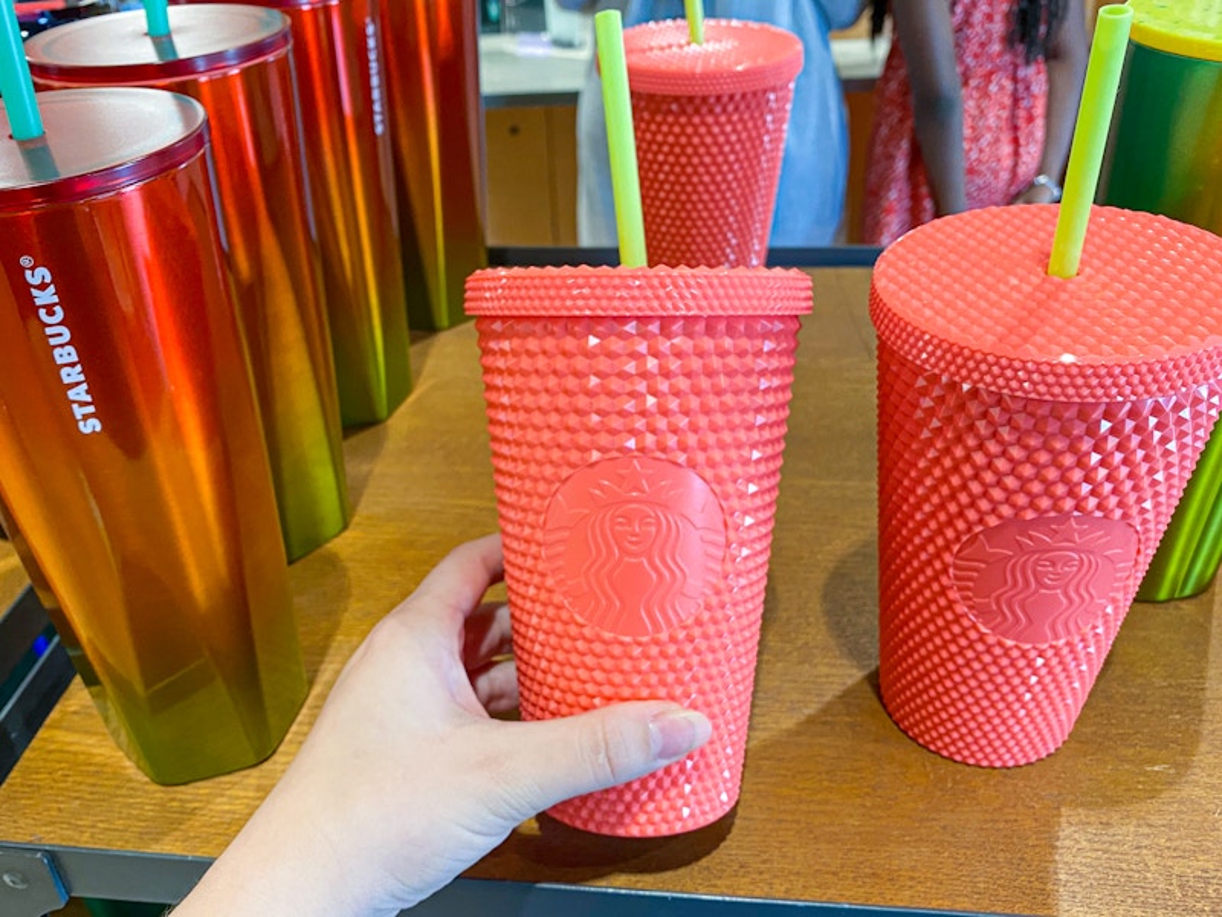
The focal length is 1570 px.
Give me the direct distance from the pink studded tumbler at pixel column 640, row 502 to the pink tumbler lid at pixel column 634, row 291.
(A) 2.1 cm
(B) 6.1 cm
(C) 3.6 cm
(D) 10.6 cm
B
Is the pink tumbler lid at pixel column 634, row 291 out past 60 cm from the camera?
(A) Yes
(B) No
B
Estimate the camera's range to the pink studded tumbler at pixel column 640, row 502.
(A) 26.7 cm
(B) 15.9 cm
(C) 44.8 cm
C
How long would a straight line from the green straw at pixel column 619, row 138 to the embossed starbucks siren logo at pixel column 1044, row 575 be?
(A) 131.6 cm
(B) 67.9 cm
(C) 18.1 cm
(D) 35.1 cm
C
Camera-to-point at column 49, row 535 range?
(A) 23.4 cm
(B) 46.9 cm
B
What's the z-distance of the green straw at pixel column 619, row 138 from the camera?
(A) 32.7 cm
(B) 47.0 cm
B
